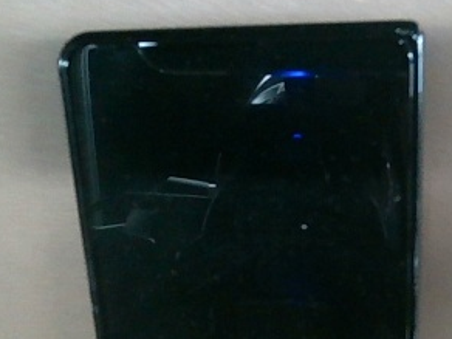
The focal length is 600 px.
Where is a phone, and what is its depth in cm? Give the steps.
Position in the image: (246, 157)
Edges: (92, 297), (415, 297)
Span in the image = 415 - 92 = 323 px
Real span ≈ 7.0 cm
Depth = focal length * real span / span in the image = 600 * 7.0 / 323 = 13.0 cm
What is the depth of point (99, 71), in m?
0.116
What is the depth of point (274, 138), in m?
0.119
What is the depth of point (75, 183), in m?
0.124
